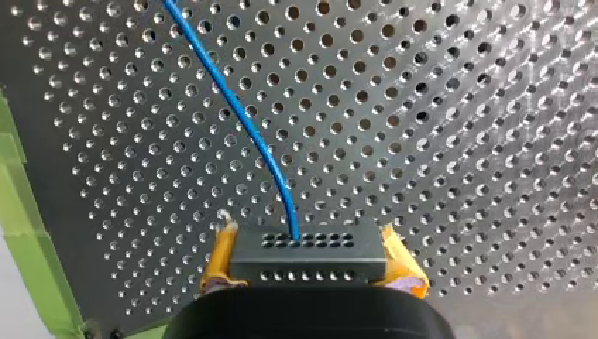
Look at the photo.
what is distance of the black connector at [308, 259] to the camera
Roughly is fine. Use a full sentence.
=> The distance from the camera to the black connector at [308, 259] is 0.11m.
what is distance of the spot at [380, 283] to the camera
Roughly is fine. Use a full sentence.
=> The distance from the camera to the spot at [380, 283] is 0.11m.
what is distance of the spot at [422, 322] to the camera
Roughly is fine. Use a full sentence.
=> The distance from the camera to the spot at [422, 322] is 0.08m.
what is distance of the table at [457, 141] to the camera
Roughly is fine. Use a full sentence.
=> The distance from the camera to the table at [457, 141] is 0.30m.
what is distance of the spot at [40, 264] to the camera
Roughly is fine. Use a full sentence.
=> The distance from the camera to the spot at [40, 264] is 0.38m.
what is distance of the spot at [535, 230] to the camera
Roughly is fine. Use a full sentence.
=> The distance from the camera to the spot at [535, 230] is 0.33m.
